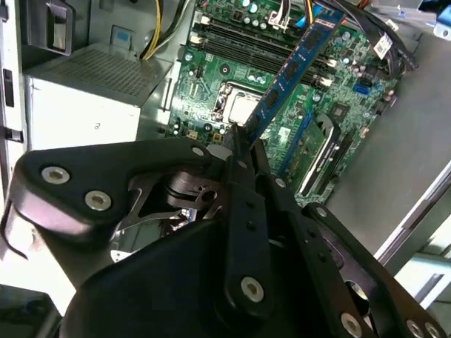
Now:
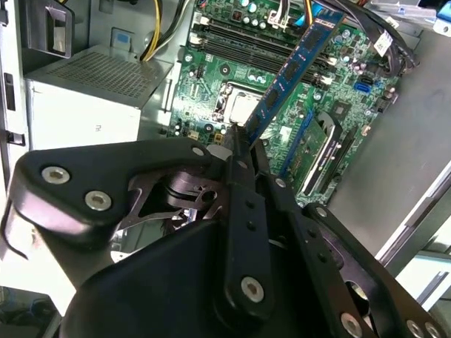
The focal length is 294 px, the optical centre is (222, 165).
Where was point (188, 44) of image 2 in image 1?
[188, 44]
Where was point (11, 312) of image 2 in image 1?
[5, 310]
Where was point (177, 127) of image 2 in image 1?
[176, 126]
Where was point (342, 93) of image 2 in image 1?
[341, 95]
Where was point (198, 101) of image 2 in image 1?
[198, 101]
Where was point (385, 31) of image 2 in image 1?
[385, 34]
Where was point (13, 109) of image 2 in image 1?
[12, 105]
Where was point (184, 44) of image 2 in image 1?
[184, 43]
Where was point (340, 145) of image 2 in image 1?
[338, 147]
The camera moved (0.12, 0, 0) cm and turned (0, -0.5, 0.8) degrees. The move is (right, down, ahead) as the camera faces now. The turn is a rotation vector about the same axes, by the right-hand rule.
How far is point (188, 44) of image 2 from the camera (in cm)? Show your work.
Match in image 1: (188, 44)
Lens distortion: small
Without the rotation = (188, 44) rotated by (0, 0.5, -0.8) degrees = (189, 45)
Disparity in x = 189 - 188 = 1 px, too small to triangulate
Depth ≈ 31.9 cm
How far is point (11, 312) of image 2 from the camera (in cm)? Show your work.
Match in image 1: (5, 310)
Lens distortion: small
Without the rotation = (5, 310) rotated by (0, 0.5, -0.8) degrees = (11, 312)
Disparity in x = 11 - 11 = 0 px, too small to triangulate
Depth ≈ 208.0 cm
